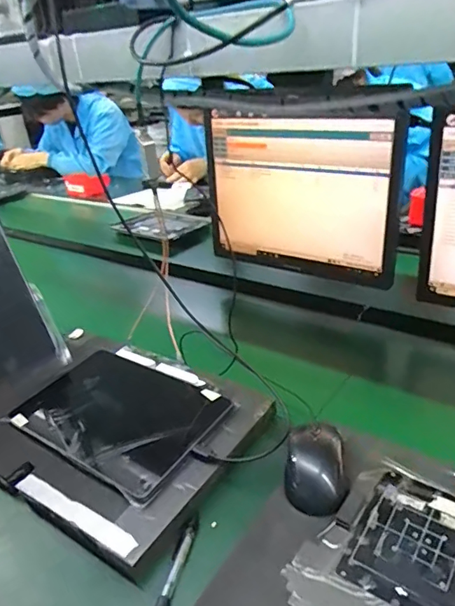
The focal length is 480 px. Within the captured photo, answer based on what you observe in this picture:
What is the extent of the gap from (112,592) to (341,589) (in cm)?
20.4

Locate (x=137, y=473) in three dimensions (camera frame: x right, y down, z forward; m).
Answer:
(-0.096, 0.182, 0.514)

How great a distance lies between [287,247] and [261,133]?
205mm

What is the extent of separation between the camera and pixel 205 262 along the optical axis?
3.929 ft

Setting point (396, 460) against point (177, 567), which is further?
point (396, 460)

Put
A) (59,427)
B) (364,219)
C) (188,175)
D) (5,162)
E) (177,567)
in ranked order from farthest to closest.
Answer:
(5,162)
(188,175)
(364,219)
(59,427)
(177,567)

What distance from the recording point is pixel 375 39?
378 millimetres

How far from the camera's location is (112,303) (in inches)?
46.03

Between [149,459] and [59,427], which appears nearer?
[149,459]

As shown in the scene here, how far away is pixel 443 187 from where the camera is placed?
0.674 m

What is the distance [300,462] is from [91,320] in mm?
817

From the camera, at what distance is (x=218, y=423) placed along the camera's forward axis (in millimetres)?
575

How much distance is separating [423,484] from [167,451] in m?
0.266

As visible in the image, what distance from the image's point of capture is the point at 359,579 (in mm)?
408

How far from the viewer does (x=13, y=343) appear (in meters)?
0.469

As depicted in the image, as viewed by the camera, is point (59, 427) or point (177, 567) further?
point (59, 427)

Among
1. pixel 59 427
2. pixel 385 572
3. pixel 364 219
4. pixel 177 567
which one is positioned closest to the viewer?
pixel 385 572

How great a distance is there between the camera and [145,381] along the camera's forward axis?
65.8cm

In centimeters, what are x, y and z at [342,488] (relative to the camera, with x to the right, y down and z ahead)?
(11.3, 18.3, 47.6)

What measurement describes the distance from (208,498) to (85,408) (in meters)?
0.208

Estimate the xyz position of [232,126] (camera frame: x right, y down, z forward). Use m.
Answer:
(0.009, -0.310, 0.854)

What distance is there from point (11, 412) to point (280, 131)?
606 millimetres

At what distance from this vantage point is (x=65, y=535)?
48.6 centimetres
